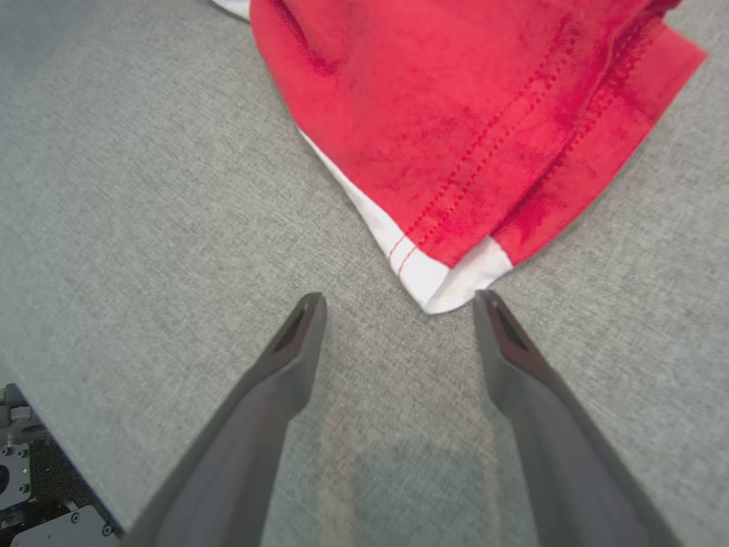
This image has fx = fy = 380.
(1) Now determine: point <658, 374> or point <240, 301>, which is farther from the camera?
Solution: I think point <240, 301>.
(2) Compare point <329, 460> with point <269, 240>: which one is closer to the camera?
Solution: Point <329, 460> is closer to the camera.
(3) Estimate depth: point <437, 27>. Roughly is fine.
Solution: Point <437, 27> sits about 92 millimeters away.
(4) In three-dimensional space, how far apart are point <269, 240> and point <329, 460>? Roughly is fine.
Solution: Roughly 65 millimeters.
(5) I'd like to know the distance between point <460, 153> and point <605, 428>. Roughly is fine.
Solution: It's about 73 millimeters.
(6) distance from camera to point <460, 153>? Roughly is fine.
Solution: 91 millimeters from the camera.
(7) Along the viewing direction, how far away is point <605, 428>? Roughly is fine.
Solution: It's 82 millimeters away.
